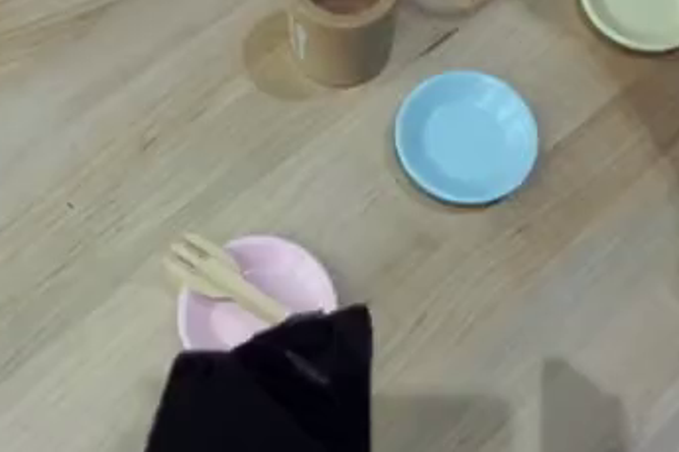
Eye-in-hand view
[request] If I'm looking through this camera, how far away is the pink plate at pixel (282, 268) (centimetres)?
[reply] The depth is 36.9 cm.
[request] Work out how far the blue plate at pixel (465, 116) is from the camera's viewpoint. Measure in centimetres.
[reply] Depth: 40.2 cm.
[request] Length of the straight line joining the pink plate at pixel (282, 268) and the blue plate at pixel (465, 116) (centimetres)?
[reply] About 13.5 cm, straight-line.
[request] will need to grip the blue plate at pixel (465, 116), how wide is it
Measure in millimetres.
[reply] Probably around 77 mm.
